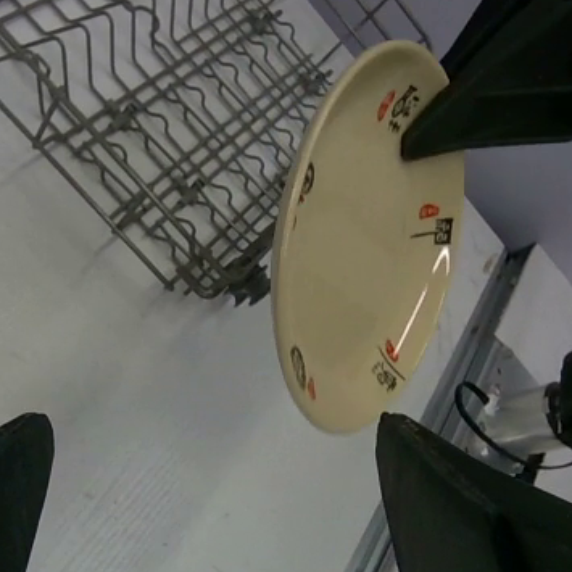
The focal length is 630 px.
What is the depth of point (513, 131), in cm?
26.9
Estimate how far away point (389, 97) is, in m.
0.237
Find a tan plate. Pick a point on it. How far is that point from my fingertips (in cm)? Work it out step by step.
Where the fingertips would meet: pixel (211, 427), depth ≈ 14.9 cm
Tan plate: pixel (369, 219), depth ≈ 26.9 cm
Ahead = object depth − fingertip depth = 26.9 − 14.9 = 12.0 cm
Right of the fingertips ≈ 6.3 cm
Down from the fingertips ≈ -7.5 cm
Distance = √(ahead² + right² + down²) = √(12.0² + 6.3² + (-7.5)²) = 15.5 cm
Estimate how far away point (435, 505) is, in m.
0.104
